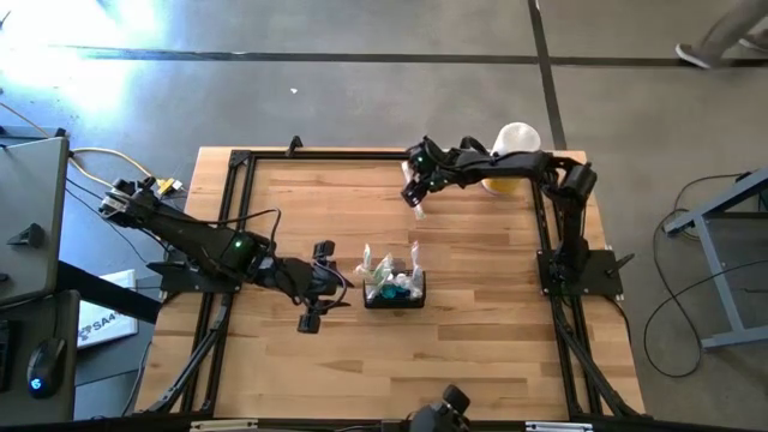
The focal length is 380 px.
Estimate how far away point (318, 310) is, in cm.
71.6
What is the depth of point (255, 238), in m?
0.659
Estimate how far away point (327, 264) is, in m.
0.683
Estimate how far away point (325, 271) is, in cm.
67.8
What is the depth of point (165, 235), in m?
0.789
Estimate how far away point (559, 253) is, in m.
0.914
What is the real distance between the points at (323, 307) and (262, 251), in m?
0.164
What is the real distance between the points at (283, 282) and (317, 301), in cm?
13.2
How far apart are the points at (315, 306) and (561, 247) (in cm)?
58.8
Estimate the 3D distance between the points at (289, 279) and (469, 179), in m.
0.480
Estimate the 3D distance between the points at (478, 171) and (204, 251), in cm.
58.0
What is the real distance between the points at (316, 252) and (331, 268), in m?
0.093
